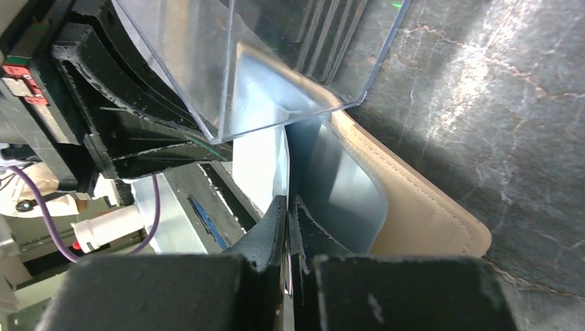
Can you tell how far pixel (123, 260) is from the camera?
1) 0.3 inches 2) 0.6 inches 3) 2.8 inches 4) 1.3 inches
4)
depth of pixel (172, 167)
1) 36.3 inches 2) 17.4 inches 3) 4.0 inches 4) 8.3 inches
4)
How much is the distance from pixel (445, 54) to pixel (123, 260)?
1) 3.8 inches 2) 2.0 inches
1)
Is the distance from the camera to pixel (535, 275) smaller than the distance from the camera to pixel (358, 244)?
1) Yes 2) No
1)
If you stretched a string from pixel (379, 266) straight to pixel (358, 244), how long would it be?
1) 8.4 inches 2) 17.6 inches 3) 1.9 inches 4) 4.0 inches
4)
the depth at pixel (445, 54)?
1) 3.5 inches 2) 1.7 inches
1)
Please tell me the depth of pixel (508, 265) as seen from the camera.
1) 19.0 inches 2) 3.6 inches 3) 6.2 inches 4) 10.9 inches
2)
